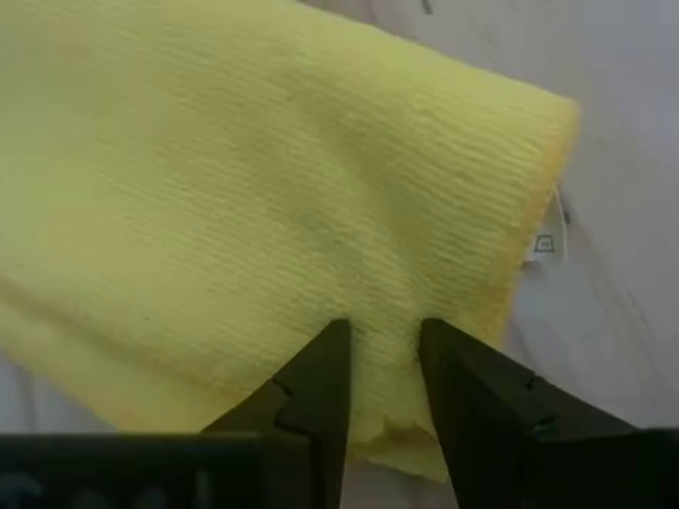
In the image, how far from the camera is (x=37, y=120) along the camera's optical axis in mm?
124

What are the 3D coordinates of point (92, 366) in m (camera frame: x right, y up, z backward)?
(-0.060, -0.027, -0.111)

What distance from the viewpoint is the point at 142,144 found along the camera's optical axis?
4.66 inches

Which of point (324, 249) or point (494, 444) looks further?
point (324, 249)

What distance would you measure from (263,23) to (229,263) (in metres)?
0.06

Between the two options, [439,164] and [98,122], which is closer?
[439,164]

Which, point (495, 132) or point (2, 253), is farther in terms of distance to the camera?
point (2, 253)

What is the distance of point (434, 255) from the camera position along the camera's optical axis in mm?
99

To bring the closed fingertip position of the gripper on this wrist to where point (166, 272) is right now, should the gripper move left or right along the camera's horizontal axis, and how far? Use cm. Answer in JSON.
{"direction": "left", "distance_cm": 5.3}

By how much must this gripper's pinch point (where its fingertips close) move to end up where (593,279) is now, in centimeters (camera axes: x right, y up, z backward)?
(5.0, 1.3, -0.1)

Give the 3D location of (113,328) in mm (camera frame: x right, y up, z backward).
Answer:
(-53, -18, -108)

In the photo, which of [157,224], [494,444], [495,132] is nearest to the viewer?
[494,444]

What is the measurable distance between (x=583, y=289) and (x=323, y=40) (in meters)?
0.09

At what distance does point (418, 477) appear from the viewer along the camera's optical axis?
101 millimetres

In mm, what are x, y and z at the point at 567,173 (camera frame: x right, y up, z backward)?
(59, 21, -117)

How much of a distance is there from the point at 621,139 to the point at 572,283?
4.2 centimetres

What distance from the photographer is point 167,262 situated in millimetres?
111

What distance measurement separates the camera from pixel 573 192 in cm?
11.6

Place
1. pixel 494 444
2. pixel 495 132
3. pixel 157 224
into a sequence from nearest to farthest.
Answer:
pixel 494 444
pixel 495 132
pixel 157 224

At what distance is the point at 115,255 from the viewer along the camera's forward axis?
0.11 metres

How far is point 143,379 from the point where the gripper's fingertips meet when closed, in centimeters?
5.9

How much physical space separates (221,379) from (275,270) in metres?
0.03

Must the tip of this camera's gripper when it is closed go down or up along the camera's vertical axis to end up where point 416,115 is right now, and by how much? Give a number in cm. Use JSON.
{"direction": "up", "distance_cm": 4.9}

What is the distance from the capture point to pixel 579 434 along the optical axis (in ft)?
0.19

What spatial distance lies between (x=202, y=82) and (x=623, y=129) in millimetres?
108

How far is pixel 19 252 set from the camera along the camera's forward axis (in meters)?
0.12
